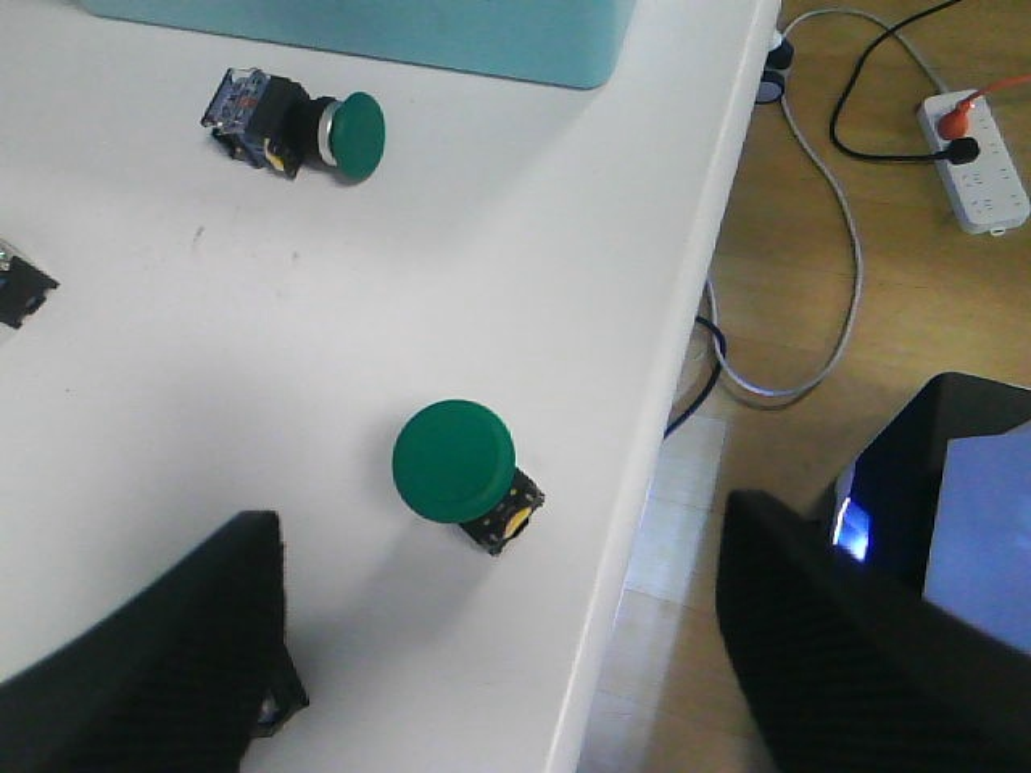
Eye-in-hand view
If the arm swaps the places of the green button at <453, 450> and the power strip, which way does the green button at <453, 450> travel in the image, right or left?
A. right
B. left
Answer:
A
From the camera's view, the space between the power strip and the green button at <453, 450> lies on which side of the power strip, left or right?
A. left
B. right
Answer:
A
